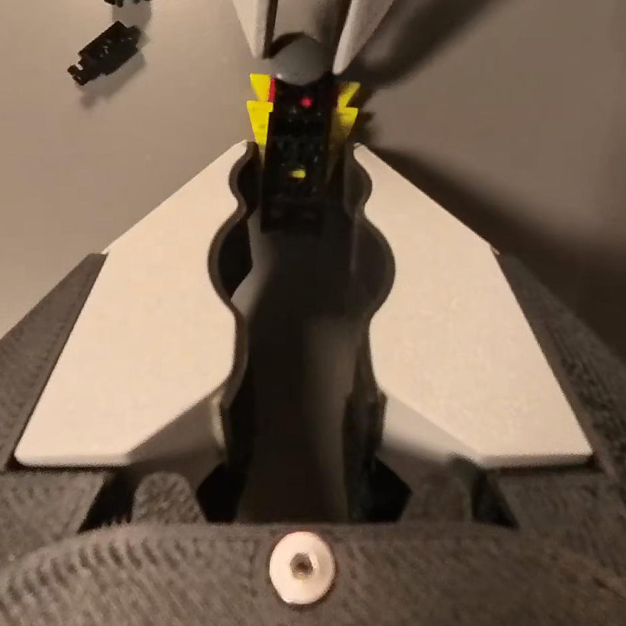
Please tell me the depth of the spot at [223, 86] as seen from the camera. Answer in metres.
~0.150 m

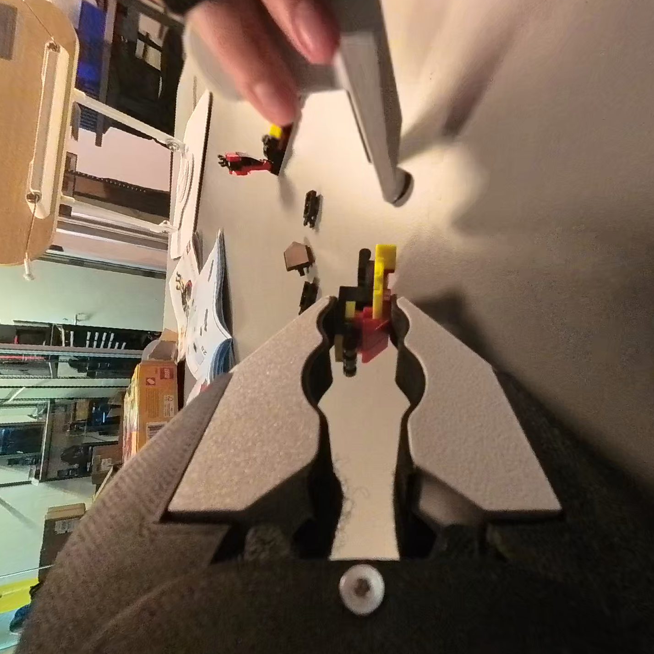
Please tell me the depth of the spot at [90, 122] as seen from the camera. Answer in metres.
~2.434 m

